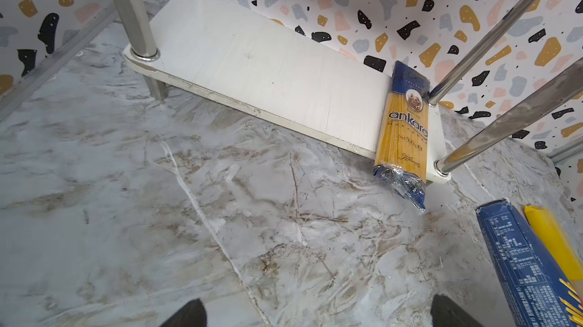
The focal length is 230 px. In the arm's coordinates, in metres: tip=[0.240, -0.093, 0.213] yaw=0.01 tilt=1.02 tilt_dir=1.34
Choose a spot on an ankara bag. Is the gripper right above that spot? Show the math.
Ankara bag: at (404, 128)
Spot straight below the gripper: (253, 319)
Offset right in the image ≈ 0.186 m
Offset up in the image ≈ 0.241 m
Image right, in the arm's axes = (cos(yaw), sin(yaw)) = (cos(0.01), sin(0.01)) = (1.000, 0.010)
Image up, in the arm's axes = (-sin(yaw), cos(yaw)) = (-0.010, 1.000)
Move = offset right * image right + offset up * image up = 0.186 * (1.000, 0.010) + 0.241 * (-0.010, 1.000) = (0.184, 0.243) m
Goal = tip + move = (0.240, -0.093) + (0.184, 0.243) = (0.424, 0.150) m
Length of the move = sqrt(0.184^2 + 0.243^2) = 0.305 m
Lined up (within 0.02 m)? 0.305 >= 0.02, so no
